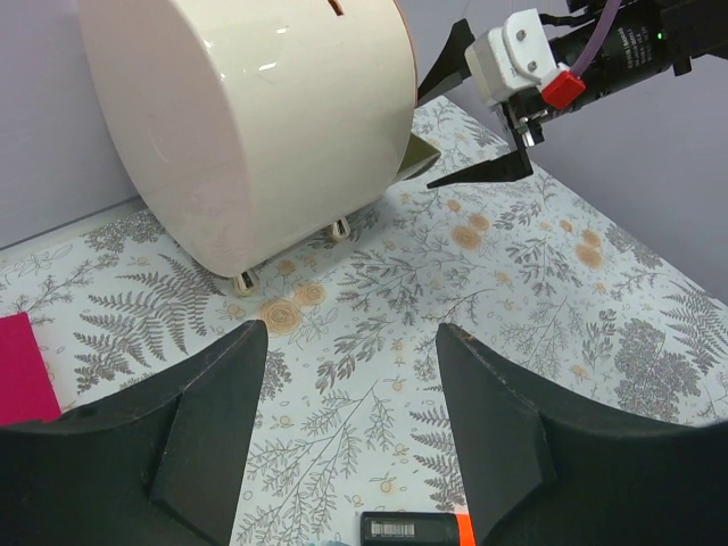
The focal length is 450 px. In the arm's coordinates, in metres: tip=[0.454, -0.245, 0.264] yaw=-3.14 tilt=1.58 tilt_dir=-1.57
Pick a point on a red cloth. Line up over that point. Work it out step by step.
Red cloth: pixel (26, 389)
Where the gripper would land: (272, 504)
Gap right in the image ~ -0.185 m
Gap up in the image ~ 0.058 m
Image right, in the arm's axes = (cos(yaw), sin(yaw)) = (cos(-3.14), sin(-3.14)) = (-1.000, -0.002)
Image up, in the arm's axes = (-sin(yaw), cos(yaw)) = (0.002, -1.000)
Move = gap right * image right + gap up * image up = -0.185 * (-1.000, -0.002) + 0.058 * (0.002, -1.000) = (0.185, -0.058) m
Goal = tip + move = (0.454, -0.245) + (0.185, -0.058) = (0.639, -0.303) m
Length of the move = sqrt(0.185**2 + (-0.058)**2) = 0.194 m
Already lined up (within 0.02 m)? 0.194 >= 0.02, so no
